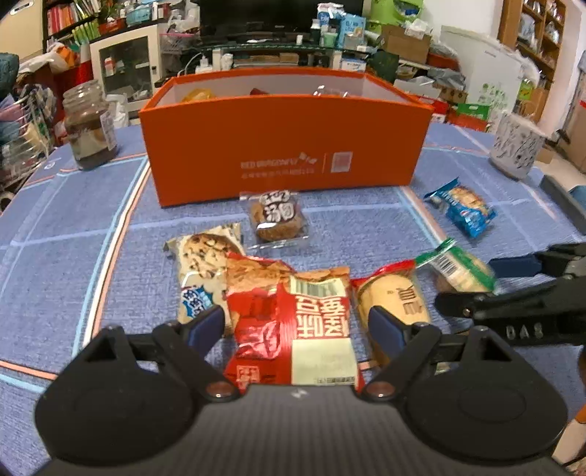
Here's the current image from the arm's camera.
(1) Work out how far the spot at pixel <293, 322> is from the camera's viewpoint. Use centimetres. Number only.
Solution: 13.7
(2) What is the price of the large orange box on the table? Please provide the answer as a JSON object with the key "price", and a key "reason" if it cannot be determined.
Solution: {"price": null, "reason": "The price cannot be determined from the photo."}
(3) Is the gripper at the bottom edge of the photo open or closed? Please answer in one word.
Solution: Open
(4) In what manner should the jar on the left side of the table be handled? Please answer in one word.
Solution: Carefully
(5) Calculate the distance from the orange box at pixel <286, 142> to the spot at pixel <293, 322>. Use centimetres. Number only.
Solution: 15.7
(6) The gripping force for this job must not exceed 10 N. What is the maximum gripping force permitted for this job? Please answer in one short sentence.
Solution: The maximum permitted gripping force is 10 N.
(7) Of the two, the point at <506, 356> and the orange box at pixel <286, 142>, which one is farther back?
Solution: orange box at pixel <286, 142>
